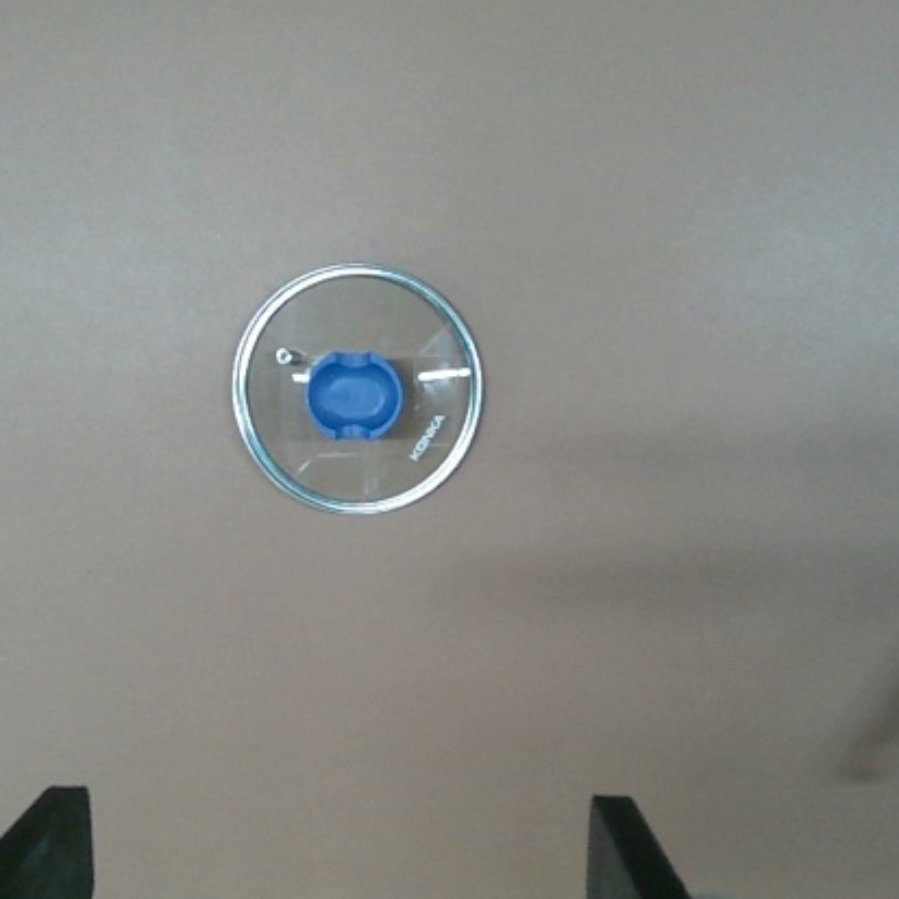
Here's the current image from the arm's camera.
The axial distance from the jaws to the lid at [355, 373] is 0.39 m.
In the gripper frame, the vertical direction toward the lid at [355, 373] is up.
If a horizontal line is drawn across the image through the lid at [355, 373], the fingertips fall below it.
